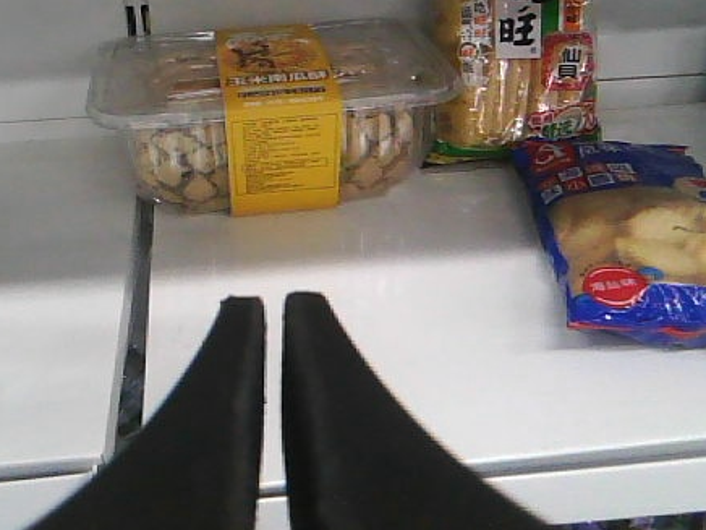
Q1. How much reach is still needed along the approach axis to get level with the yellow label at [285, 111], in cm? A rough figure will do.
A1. Roughly 36 centimeters ahead of the tips.

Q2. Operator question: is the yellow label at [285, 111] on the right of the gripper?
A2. yep

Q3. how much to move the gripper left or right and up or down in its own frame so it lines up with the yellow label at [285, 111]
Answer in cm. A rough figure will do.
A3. Go 1 centimeter right and 8 centimeters down.

